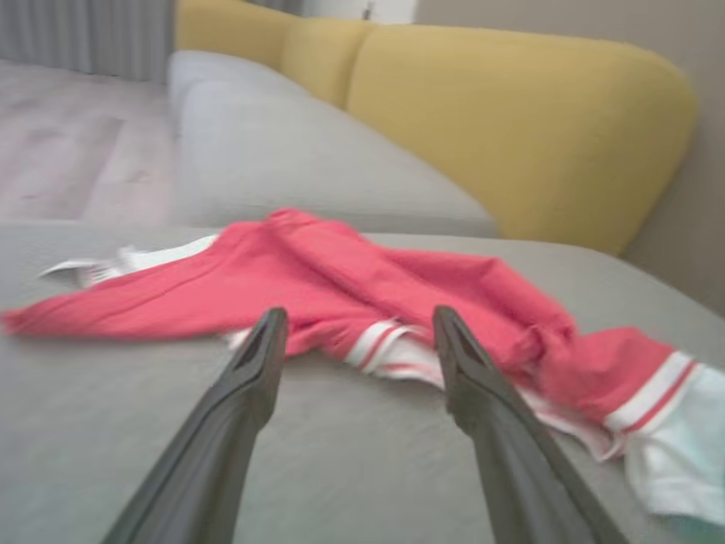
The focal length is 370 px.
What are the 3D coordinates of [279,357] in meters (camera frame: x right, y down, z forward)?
(-0.021, 0.022, 0.092)

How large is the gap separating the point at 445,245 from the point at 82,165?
141.0 centimetres

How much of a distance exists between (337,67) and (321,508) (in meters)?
1.703

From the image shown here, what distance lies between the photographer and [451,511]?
0.156 metres

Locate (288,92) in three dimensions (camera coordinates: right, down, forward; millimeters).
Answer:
(-260, -629, 1313)

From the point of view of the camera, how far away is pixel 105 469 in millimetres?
136

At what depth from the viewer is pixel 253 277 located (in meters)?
0.251

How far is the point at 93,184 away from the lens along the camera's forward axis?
3.848 ft

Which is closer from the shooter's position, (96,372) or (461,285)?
(96,372)

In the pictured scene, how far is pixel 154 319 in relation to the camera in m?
0.199

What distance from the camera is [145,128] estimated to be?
1.804 meters

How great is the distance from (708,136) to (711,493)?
0.794 metres

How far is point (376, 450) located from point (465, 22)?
5.147 ft

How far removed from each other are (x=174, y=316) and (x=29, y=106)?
2.279 meters

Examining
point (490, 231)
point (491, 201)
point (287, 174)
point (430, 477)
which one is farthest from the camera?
point (491, 201)

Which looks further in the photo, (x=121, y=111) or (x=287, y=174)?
(x=121, y=111)

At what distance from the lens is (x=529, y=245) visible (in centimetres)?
53.1

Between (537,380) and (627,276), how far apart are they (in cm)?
37.8

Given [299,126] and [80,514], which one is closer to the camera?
[80,514]

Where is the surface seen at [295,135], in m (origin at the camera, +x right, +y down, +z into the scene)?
(-0.135, -0.277, 0.760)

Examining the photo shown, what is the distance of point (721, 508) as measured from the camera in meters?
0.162

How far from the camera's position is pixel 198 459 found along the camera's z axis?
60 mm

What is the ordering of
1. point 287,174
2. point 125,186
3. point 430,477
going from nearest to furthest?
point 430,477, point 287,174, point 125,186
